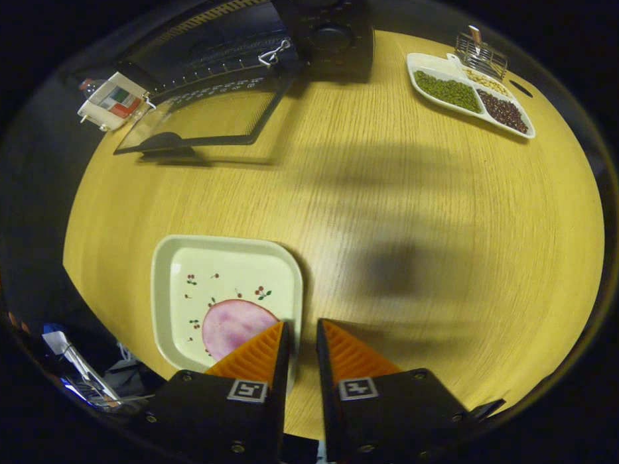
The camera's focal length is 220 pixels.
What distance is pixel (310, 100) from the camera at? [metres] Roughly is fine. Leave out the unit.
0.18
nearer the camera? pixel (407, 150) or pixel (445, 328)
pixel (445, 328)
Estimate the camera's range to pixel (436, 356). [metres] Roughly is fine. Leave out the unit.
0.11
